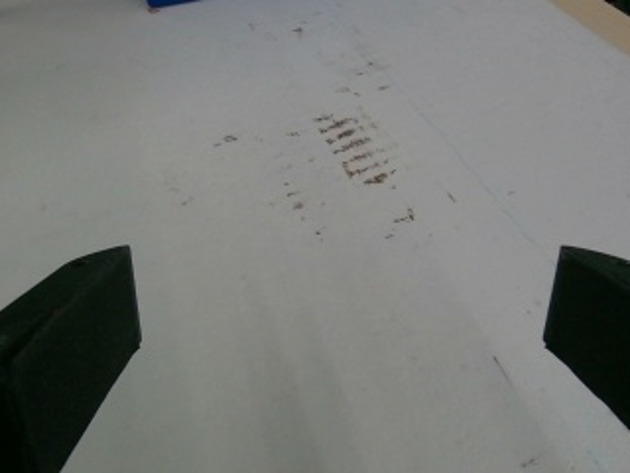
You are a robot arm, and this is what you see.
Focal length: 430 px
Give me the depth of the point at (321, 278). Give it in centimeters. 23.3cm
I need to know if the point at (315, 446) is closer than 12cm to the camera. no
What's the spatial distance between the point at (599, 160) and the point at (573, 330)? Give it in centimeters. 25.8cm
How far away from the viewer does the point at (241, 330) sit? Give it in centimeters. 21.5cm
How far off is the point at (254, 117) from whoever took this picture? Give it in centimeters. 30.5cm
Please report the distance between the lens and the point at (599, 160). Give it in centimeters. 29.3cm
